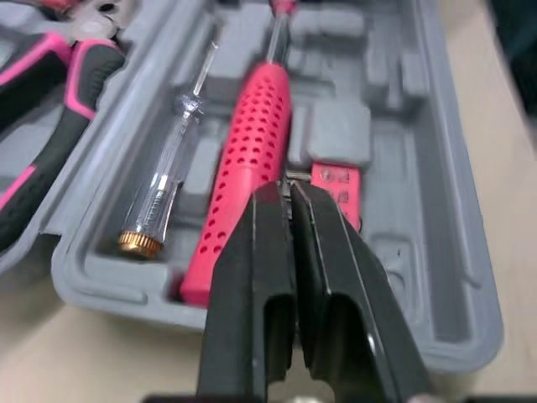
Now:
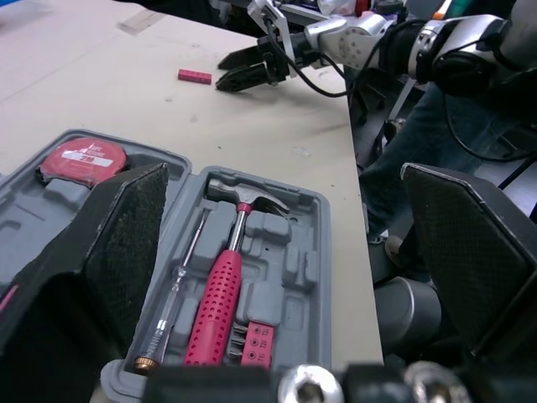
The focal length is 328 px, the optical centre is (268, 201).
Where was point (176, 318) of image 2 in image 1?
[186, 173]
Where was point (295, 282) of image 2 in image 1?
[386, 103]
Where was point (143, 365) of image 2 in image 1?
[132, 246]
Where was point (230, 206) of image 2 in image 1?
[262, 9]
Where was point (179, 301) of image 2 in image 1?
[190, 148]
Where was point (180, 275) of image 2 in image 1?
[188, 109]
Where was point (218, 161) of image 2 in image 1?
out of view
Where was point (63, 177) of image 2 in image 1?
out of view
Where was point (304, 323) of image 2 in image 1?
[411, 166]
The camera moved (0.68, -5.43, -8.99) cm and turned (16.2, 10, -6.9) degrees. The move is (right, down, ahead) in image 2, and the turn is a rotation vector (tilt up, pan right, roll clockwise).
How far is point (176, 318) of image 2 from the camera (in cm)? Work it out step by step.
In image 1: (186, 173)
Lens distortion: small
With the camera's turn undone = (186, 173) rotated by (-16.2, -10, 6.9) degrees = (119, 254)
Parallax in y = 254 - 318 = -64 px
Pixels from centre = 254 - 201 = 53 px
Depth = (focal length * move down - pixels from centre * move ahead) / parallax = (328 * (-5.43) - 53 * (-8.99)) / (-64) = (-1781.04 - (-476.47)) / (-64) = -1304.57 / (-64) = 20.4 cm
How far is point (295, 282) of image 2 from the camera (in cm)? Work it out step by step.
In image 1: (386, 103)
Lens distortion: small
With the camera's turn undone = (386, 103) rotated by (-16.2, -10, 6.9) degrees = (326, 211)
Parallax in y = 211 - 282 = -71 px
Pixels from centre = 211 - 201 = 10 px
Depth = (focal length * move down - pixels from centre * move ahead) / parallax = (328 * (-5.43) - 10 * (-8.99)) / (-71) = (-1781.04 - (-89.9)) / (-71) = -1691.14 / (-71) = 23.8 cm
